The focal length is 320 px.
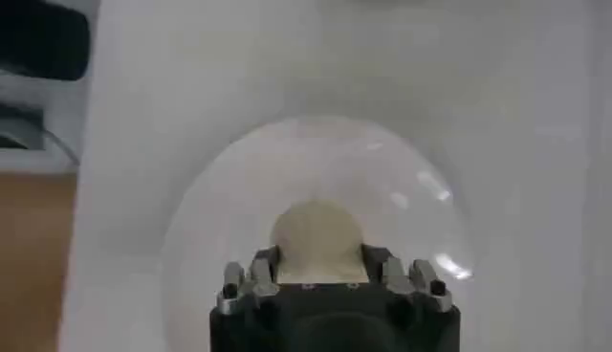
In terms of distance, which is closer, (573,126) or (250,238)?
(250,238)

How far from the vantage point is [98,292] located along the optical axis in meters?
0.289

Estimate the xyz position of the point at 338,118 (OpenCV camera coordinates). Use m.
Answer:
(0.031, -0.067, 0.333)

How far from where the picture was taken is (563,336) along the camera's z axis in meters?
0.409

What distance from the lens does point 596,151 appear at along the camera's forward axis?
411 millimetres

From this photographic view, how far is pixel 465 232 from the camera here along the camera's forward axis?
374 mm

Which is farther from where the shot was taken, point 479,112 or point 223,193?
point 479,112

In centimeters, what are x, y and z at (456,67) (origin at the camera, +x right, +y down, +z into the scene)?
(17.9, -13.9, 38.3)

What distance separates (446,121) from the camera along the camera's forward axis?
37.8cm

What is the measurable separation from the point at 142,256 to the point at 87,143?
11.7cm

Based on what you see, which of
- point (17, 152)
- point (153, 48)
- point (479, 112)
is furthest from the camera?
point (17, 152)

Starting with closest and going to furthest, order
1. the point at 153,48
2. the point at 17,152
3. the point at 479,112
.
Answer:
1. the point at 153,48
2. the point at 479,112
3. the point at 17,152

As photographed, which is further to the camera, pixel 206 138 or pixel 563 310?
pixel 563 310

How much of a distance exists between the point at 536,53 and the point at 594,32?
91mm

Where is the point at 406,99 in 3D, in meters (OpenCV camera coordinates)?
(0.113, -0.096, 0.367)

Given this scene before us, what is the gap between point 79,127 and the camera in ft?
2.631

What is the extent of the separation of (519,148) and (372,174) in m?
0.209

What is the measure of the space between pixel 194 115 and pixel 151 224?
0.113 metres

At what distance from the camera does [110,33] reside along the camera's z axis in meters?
0.297

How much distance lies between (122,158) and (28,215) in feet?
2.710

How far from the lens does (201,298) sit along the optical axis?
30.5 cm

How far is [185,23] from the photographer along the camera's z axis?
1.025ft

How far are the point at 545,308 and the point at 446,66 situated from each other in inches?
13.10
